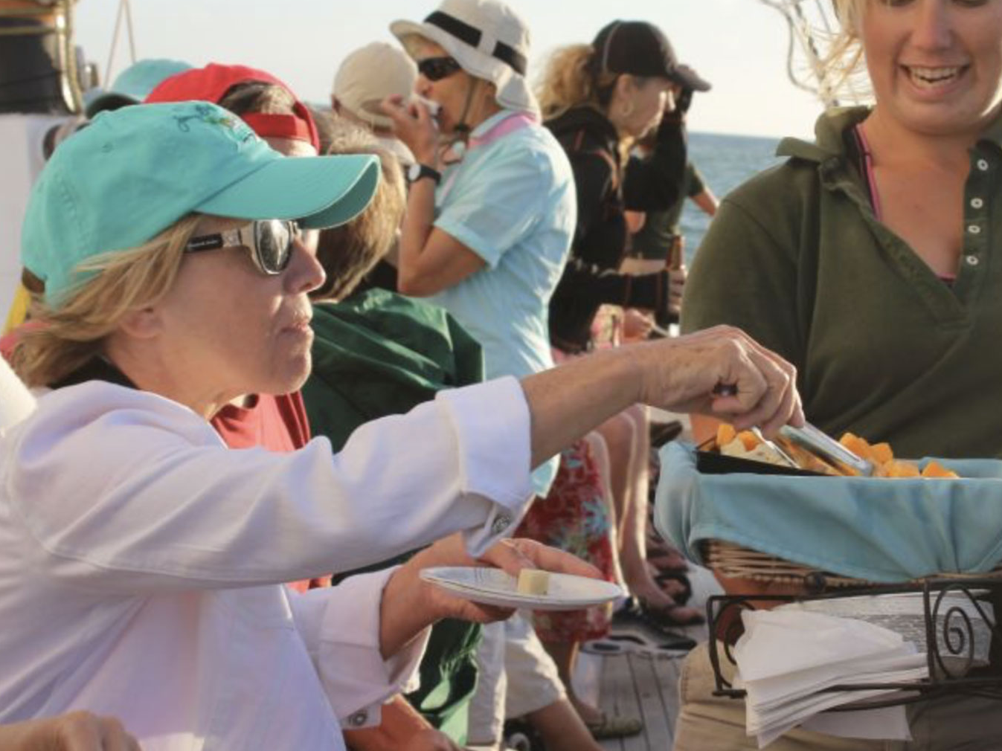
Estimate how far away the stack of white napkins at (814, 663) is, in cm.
227.3
